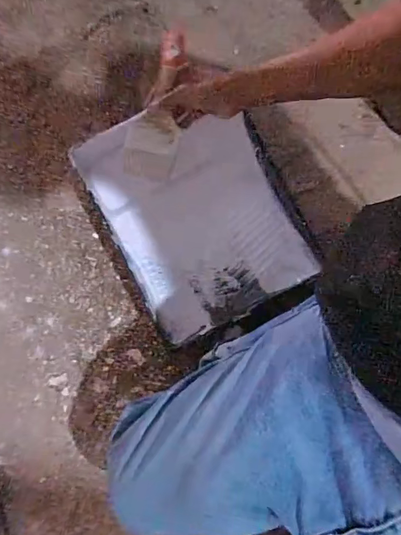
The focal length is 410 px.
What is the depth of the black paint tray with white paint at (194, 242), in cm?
66.4
